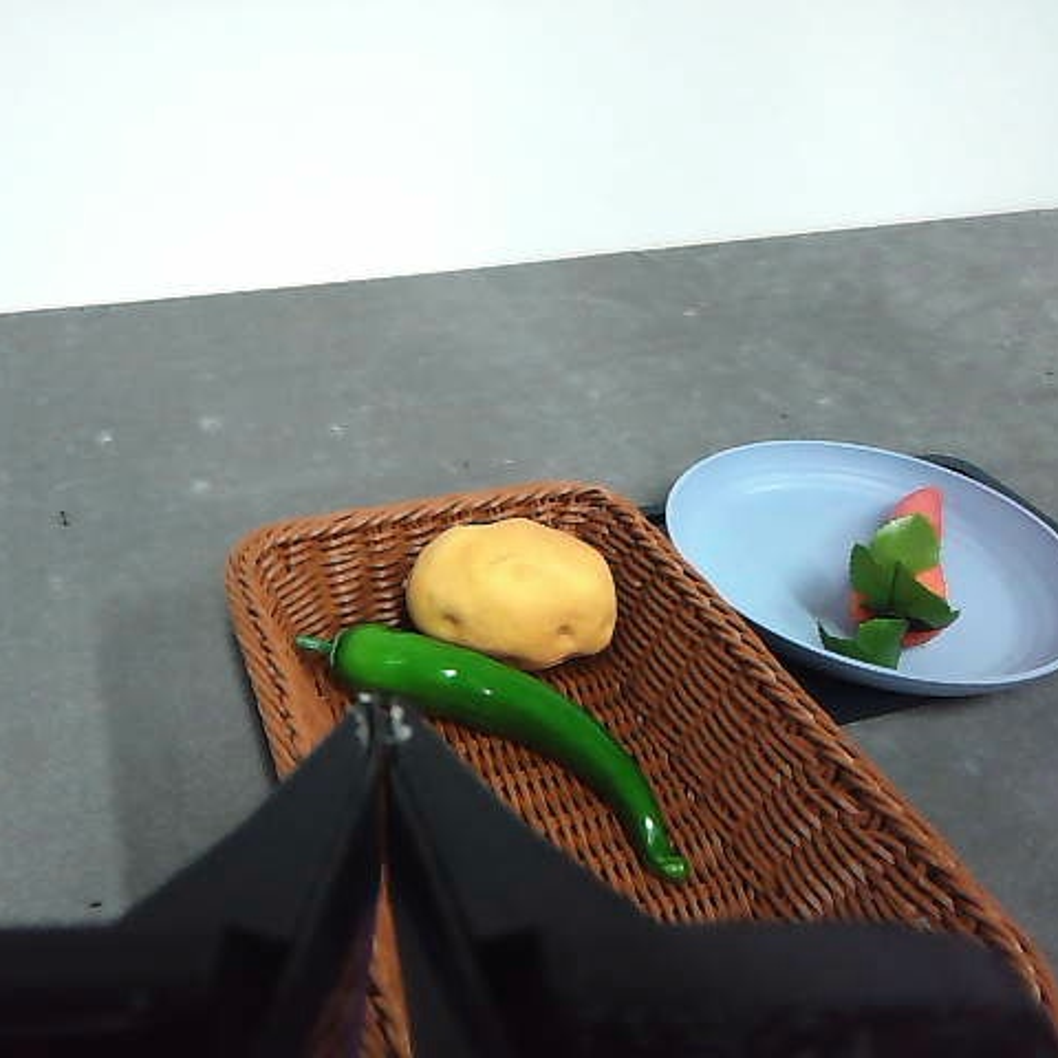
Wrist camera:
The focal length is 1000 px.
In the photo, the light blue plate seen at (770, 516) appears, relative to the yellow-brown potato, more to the right.
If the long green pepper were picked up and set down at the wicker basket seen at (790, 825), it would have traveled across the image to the right.
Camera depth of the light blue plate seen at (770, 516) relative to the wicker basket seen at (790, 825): farther.
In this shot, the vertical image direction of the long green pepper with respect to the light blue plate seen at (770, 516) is down.
